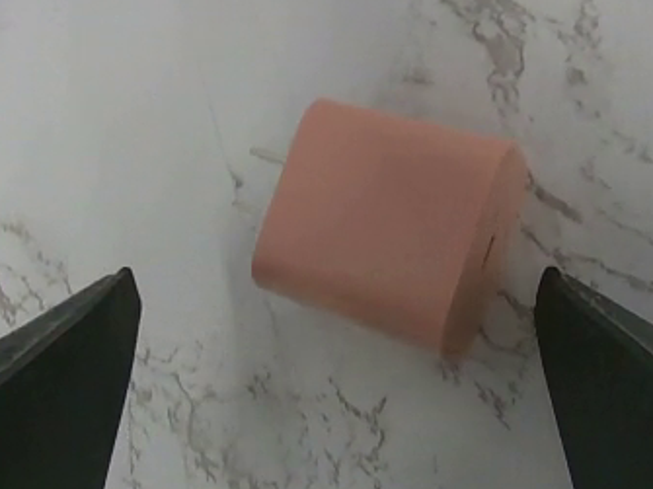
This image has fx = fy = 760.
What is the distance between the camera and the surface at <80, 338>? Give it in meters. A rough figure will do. about 0.12 meters
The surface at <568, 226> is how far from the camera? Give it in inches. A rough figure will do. about 6 inches
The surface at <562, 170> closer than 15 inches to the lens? yes
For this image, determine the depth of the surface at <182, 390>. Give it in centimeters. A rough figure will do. about 19 centimeters
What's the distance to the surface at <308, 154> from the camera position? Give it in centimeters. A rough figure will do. about 15 centimeters
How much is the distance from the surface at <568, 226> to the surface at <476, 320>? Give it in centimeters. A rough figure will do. about 3 centimeters
